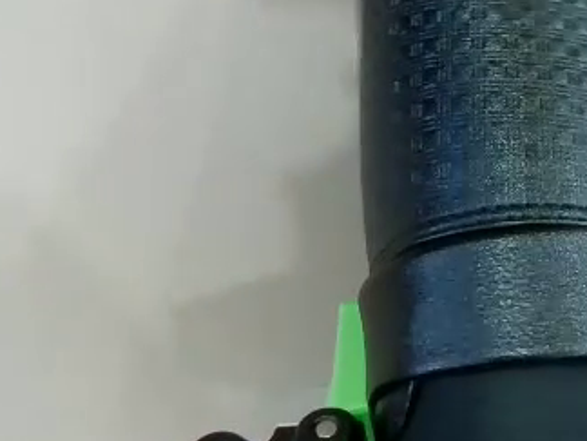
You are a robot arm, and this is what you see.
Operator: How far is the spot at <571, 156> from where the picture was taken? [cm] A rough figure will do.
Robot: Roughly 10 cm
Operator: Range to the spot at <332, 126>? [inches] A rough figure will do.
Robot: Roughly 7 in
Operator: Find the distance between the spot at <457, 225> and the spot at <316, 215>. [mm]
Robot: Roughly 84 mm
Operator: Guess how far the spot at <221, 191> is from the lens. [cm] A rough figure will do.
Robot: Roughly 18 cm
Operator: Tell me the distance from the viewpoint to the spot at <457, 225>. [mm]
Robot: Roughly 99 mm
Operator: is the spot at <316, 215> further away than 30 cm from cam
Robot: No
